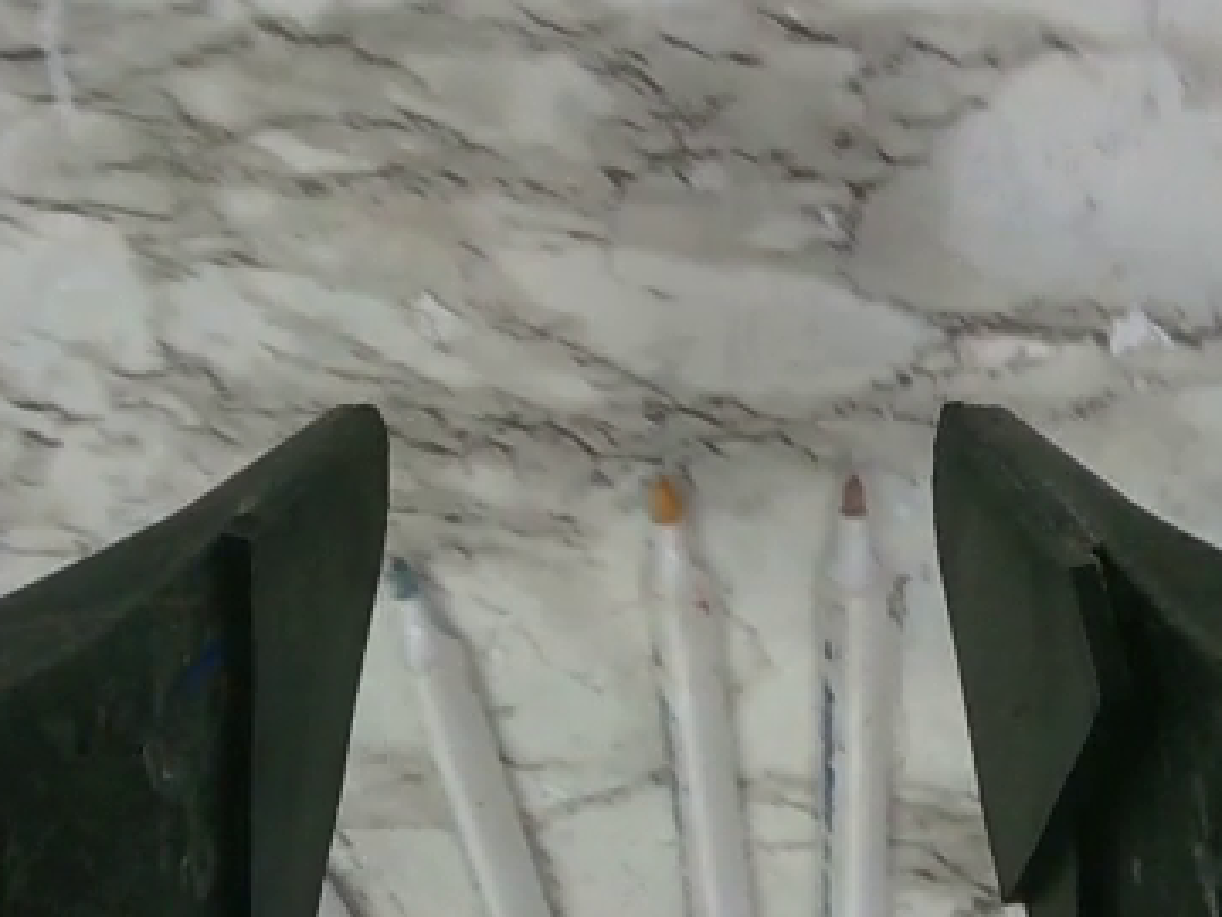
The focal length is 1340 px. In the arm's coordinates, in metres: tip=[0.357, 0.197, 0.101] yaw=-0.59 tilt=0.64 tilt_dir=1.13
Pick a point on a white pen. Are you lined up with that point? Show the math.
White pen: at (683, 596)
Where the gripper would land if it went straight down: (727, 247)
Error right in the picture ~ -0.008 m
Error up in the picture ~ -0.065 m
Picture right, in the arm's axes = (cos(yaw), sin(yaw)) = (cos(-0.59), sin(-0.59)) = (0.831, -0.556)
Picture up, in the arm's axes = (-sin(yaw), cos(yaw)) = (0.556, 0.831)
Move = error right * picture right + error up * picture up = -0.008 * (0.831, -0.556) + (-0.065) * (0.556, 0.831) = (-0.043, -0.050) m
Target = tip + move = (0.357, 0.197) + (-0.043, -0.050) = (0.314, 0.147) m
Length of the move = sqrt((-0.043)**2 + (-0.050)**2) = 0.066 m
Lined up (within 0.02 m)? 0.066 >= 0.02, so no
